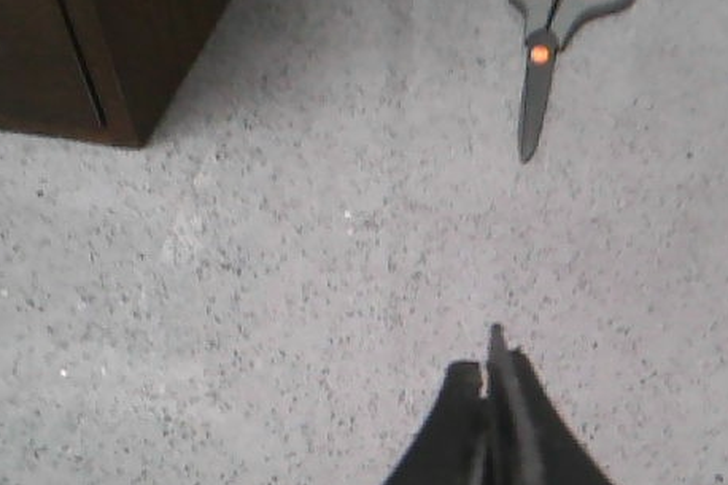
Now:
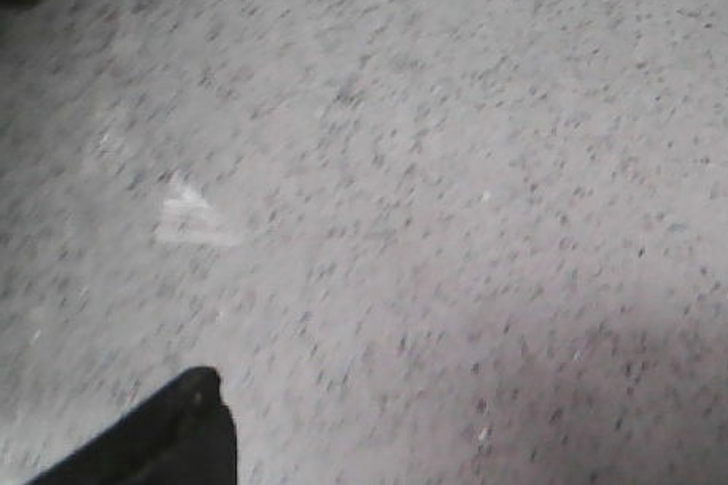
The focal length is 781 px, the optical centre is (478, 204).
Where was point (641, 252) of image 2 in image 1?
[595, 345]
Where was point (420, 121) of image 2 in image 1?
[426, 243]
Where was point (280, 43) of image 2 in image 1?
[323, 186]
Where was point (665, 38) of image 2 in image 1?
[612, 204]
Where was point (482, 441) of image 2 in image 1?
hidden
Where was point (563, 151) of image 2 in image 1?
[535, 272]
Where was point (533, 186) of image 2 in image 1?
[511, 294]
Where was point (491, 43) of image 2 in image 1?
[483, 197]
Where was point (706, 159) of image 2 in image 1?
[645, 285]
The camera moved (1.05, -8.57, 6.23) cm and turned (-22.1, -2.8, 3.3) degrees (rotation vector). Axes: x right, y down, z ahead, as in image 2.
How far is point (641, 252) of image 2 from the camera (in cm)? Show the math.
Same point in image 1: (595, 345)
Lens distortion: small
Without the rotation = (595, 345) rotated by (22.1, 2.8, -3.3) degrees = (635, 32)
Parallax in y = 32 - 252 = -220 px
Pixels from centre = 32 - 204 = -172 px
Depth = (focal length * move down - pixels from centre * move ahead) / parallax = (781 * (-8.57) - (-172) * 6.23) / (-220) = (-6693.17 - (-1071.56)) / (-220) = -5621.61 / (-220) = 25.6 cm
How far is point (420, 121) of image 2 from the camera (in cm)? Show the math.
Same point in image 1: (426, 243)
Lens distortion: small
Without the rotation = (426, 243) rotated by (22.1, 2.8, -3.3) degrees = (456, -66)
Parallax in y = -66 - 121 = -187 px
Pixels from centre = -66 - 204 = -270 px
Depth = (focal length * move down - pixels from centre * move ahead) / parallax = (781 * (-8.57) - (-270) * 6.23) / (-187) = (-6693.17 - (-1682.1)) / (-187) = -5011.07 / (-187) = 26.8 cm
